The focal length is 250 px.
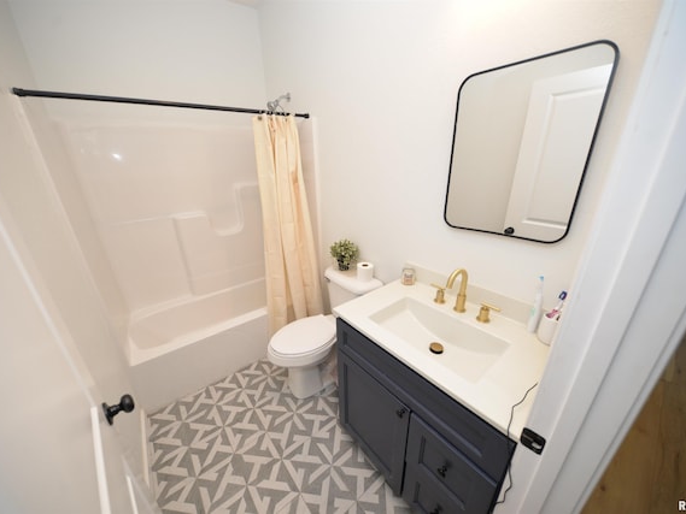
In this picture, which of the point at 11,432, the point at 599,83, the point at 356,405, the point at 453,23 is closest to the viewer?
the point at 11,432

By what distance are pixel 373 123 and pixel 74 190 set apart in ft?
6.09

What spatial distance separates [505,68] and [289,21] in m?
1.50

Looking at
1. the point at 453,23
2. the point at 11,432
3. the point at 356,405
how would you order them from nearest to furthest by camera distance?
the point at 11,432 → the point at 453,23 → the point at 356,405

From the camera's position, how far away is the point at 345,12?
4.36 ft

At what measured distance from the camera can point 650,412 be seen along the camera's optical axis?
1.43 metres

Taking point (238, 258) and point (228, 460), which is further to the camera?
point (238, 258)

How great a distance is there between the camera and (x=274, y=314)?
1.92 m

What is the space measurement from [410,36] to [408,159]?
1.68 feet

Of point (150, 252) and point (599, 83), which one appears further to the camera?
point (150, 252)

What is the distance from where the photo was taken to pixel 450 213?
120cm

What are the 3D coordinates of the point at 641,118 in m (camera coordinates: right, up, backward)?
(0.41, 0.19, -0.36)

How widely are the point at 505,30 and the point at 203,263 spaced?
7.65 feet

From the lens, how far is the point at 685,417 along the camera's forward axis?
143 cm

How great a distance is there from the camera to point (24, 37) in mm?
1291

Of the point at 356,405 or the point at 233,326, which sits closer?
the point at 356,405

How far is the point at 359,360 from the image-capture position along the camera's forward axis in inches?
44.0

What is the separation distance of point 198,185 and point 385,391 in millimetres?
2030

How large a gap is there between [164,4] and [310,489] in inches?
118

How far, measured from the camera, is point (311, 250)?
191 centimetres

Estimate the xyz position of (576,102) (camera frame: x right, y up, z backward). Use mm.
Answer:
(730, 486, -828)

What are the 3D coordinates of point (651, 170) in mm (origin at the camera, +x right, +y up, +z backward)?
(427, 121, -371)

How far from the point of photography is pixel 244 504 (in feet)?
3.81
